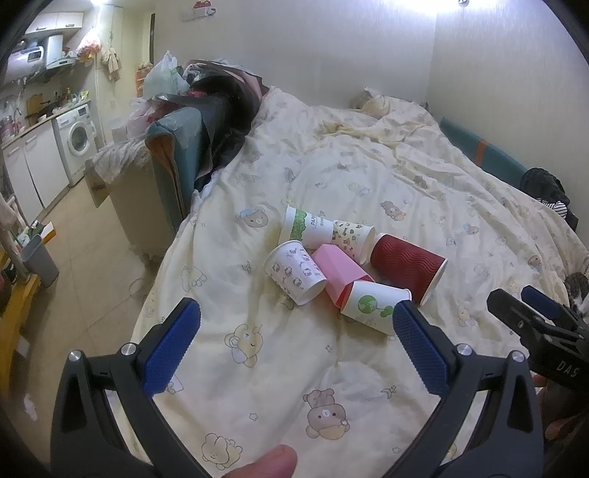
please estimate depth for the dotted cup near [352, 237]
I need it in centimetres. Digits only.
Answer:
36.1
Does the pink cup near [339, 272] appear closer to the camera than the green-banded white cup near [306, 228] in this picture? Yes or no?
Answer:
Yes
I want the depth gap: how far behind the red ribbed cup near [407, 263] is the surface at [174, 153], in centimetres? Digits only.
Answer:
6.1
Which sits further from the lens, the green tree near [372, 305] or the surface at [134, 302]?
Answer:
surface at [134, 302]
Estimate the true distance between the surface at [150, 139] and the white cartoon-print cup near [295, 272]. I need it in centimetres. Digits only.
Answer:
36.1
